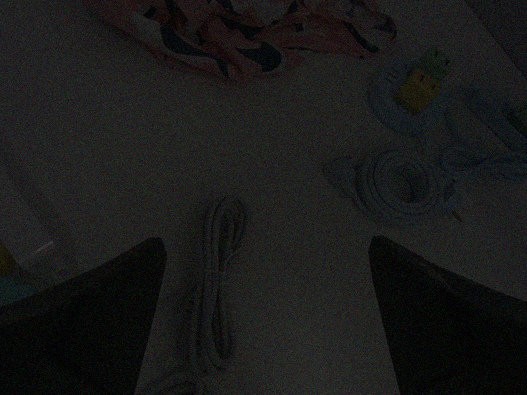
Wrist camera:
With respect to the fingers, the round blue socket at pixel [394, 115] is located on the right.
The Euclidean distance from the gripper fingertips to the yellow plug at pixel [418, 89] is 15 inches.
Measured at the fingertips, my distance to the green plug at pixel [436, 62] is 17 inches.
